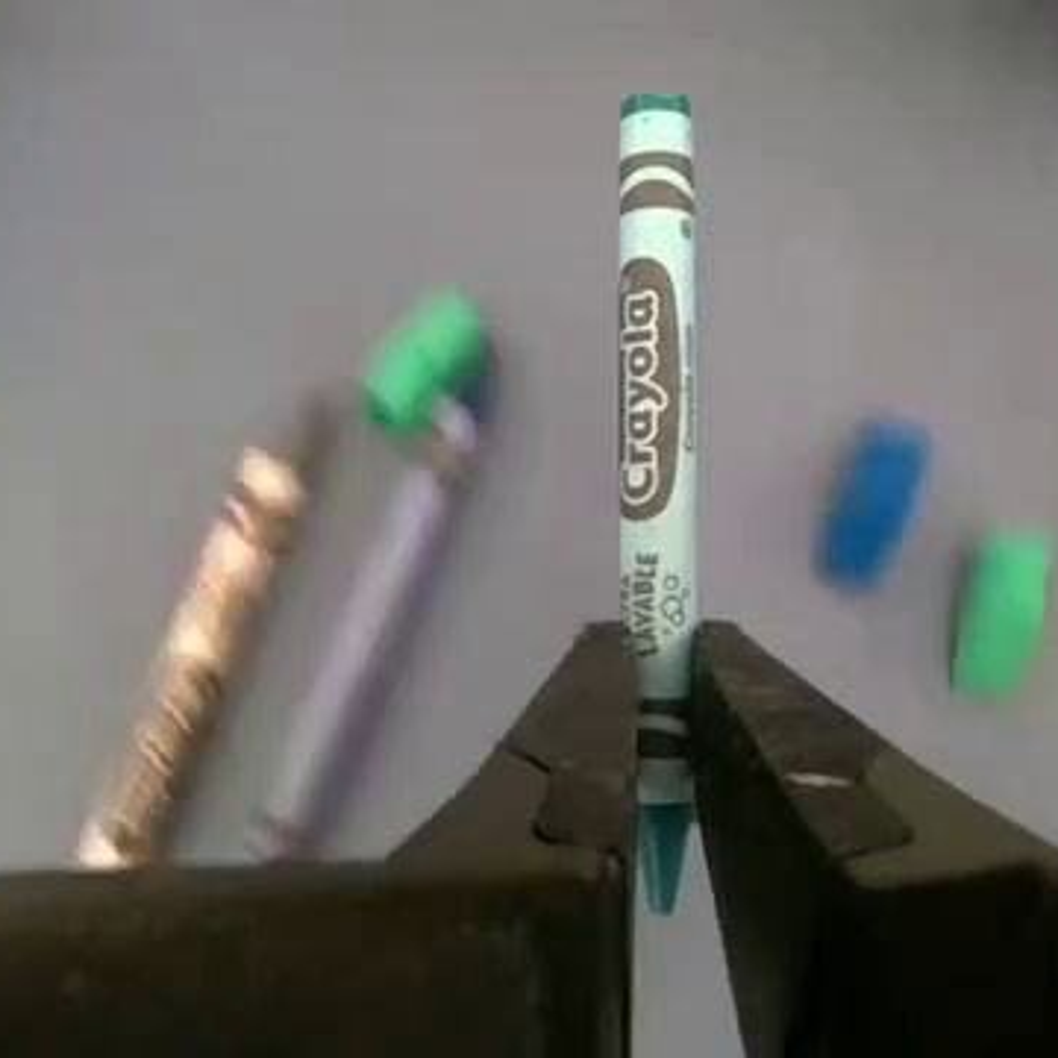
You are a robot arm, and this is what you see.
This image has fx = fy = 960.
Suppose a light puff of air blows the grey-brown crayon seen at (198,674) slightly toward the camera's left. Do the grey-brown crayon seen at (198,674) and the teal crayon seen at (650,412) end up closer together or further apart? further apart
If this photo were rotated 180 degrees, which side of the grey-brown crayon seen at (198,674) would the teal crayon seen at (650,412) be on: right or left? left
